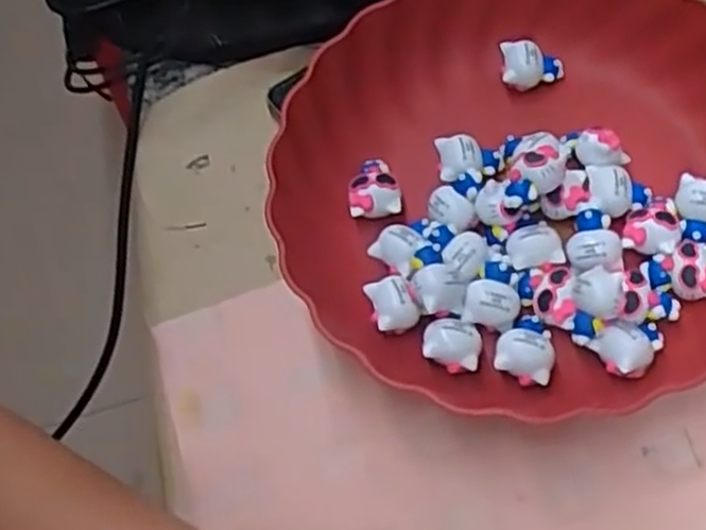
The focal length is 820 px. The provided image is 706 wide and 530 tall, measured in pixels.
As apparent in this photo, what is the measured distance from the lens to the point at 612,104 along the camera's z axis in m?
0.439

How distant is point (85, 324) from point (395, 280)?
0.944 metres

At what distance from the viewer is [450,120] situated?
44.4 centimetres

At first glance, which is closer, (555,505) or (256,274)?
(555,505)

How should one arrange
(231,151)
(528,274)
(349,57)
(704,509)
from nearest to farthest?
1. (704,509)
2. (528,274)
3. (349,57)
4. (231,151)

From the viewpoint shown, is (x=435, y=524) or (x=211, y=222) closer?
(x=435, y=524)

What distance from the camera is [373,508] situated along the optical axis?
0.358 meters

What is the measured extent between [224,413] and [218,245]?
93 millimetres

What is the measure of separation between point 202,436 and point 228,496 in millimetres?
33

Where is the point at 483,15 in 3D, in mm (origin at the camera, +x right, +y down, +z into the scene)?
(71, -136, 437)

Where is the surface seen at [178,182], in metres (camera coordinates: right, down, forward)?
(-0.096, -0.047, 0.475)

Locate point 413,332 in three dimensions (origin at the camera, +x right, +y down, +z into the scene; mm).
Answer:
(28, 31, 375)

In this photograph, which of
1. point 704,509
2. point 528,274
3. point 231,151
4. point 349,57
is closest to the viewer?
point 704,509

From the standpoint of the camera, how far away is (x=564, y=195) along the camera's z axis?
1.268 ft

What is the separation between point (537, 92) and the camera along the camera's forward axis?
1.454ft

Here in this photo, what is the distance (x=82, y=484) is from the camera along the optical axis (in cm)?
35.4

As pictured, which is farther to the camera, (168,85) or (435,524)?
(168,85)

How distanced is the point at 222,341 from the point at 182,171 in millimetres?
113

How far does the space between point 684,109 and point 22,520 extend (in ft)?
1.181

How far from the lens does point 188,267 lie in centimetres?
44.2

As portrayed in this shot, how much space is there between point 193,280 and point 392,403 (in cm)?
12.6

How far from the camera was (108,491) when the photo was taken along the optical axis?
1.168 feet

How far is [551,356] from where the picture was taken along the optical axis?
350 millimetres
